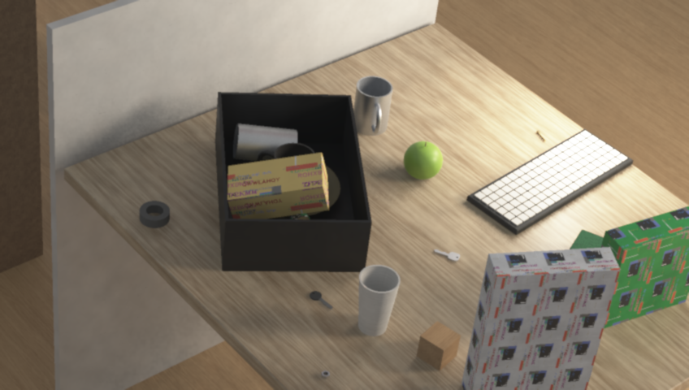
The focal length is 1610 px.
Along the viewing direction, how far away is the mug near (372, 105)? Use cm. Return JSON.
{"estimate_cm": 320}
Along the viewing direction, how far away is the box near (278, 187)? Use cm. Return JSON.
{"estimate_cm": 287}
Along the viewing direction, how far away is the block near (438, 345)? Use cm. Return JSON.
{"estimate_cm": 273}
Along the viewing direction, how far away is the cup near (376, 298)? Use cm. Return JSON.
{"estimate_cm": 273}
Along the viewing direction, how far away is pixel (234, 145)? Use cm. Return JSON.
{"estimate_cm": 310}
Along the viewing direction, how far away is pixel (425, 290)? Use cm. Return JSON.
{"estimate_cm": 291}
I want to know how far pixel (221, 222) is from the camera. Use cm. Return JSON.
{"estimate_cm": 293}
